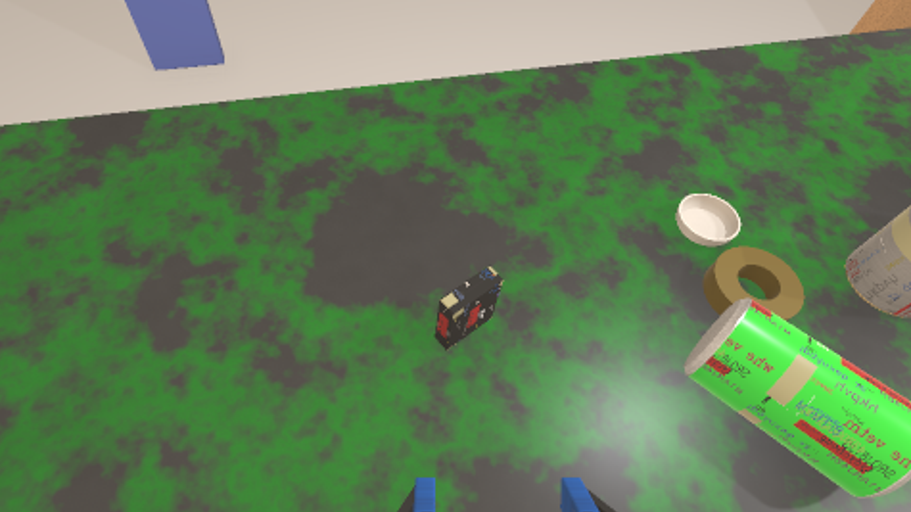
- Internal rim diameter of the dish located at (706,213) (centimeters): 4.7 cm
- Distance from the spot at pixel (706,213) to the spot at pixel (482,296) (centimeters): 24.3 cm
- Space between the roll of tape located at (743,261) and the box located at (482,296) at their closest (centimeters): 17.3 cm
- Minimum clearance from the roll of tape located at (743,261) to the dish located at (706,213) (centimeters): 0.9 cm
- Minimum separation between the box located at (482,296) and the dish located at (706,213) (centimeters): 18.1 cm
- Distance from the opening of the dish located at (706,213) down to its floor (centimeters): 1.3 cm
